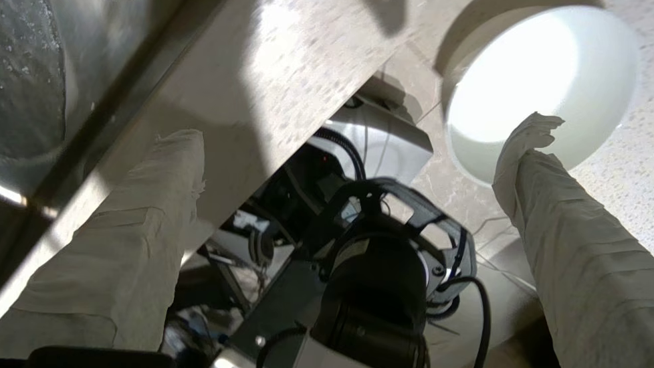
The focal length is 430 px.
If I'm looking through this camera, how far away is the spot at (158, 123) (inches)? 10.8 inches
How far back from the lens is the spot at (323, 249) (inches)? 17.4 inches
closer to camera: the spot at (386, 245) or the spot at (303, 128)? The spot at (303, 128)
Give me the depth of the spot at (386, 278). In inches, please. 13.9 inches
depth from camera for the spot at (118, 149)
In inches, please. 11.1 inches
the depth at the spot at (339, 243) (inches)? 16.7 inches
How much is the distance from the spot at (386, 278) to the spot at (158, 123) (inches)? 8.3 inches
